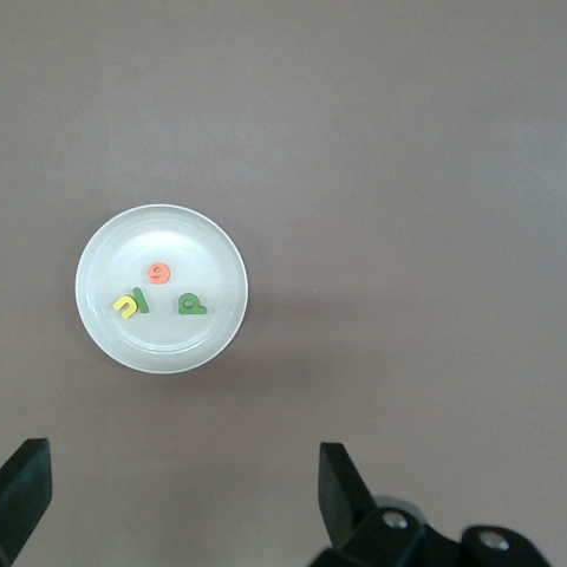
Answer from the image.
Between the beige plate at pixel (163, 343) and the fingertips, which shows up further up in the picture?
The beige plate at pixel (163, 343) is further up in the picture.
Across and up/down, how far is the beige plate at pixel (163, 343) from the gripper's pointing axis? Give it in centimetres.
It's 5.3 cm to the left and 5.5 cm down in the gripper's frame.
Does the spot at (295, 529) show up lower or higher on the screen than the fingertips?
In the photo, the spot at (295, 529) appears lower than the fingertips.
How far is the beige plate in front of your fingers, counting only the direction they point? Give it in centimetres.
Roughly 38.8 cm.
